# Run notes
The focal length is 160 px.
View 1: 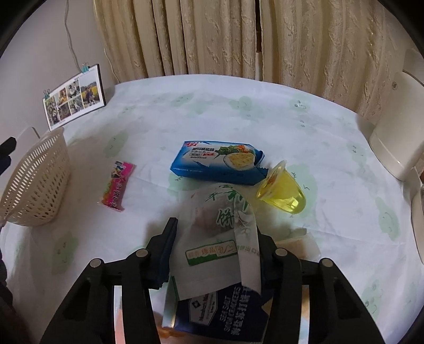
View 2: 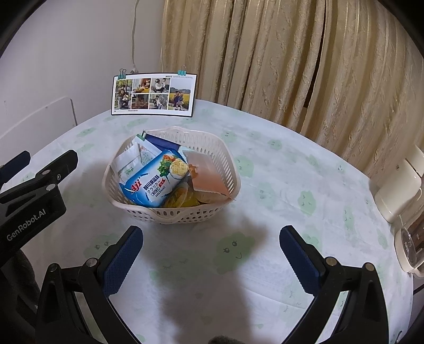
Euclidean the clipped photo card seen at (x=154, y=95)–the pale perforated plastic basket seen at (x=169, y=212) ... 0.448 metres
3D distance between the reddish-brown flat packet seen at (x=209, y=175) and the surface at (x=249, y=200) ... 0.119 metres
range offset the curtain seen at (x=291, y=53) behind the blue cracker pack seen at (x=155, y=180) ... 0.379 metres
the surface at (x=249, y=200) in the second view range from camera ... 0.266 metres
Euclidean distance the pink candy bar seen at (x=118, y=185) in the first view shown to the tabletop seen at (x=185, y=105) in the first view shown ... 0.201 metres
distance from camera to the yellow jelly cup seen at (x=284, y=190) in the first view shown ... 0.125 metres
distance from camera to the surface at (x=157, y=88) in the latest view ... 0.440 metres
